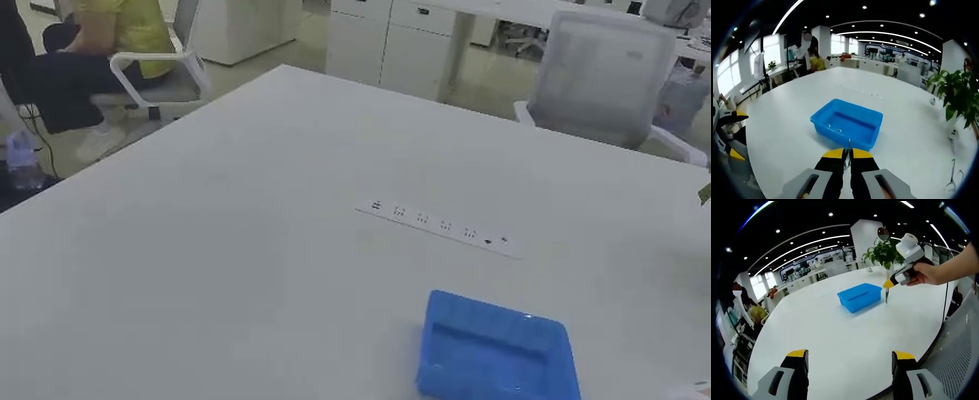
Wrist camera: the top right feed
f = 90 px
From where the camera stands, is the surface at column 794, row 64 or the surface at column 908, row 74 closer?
the surface at column 908, row 74
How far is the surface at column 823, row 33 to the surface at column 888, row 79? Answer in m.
approximately 4.172 m
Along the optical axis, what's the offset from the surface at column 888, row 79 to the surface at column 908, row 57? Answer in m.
approximately 2.793 m
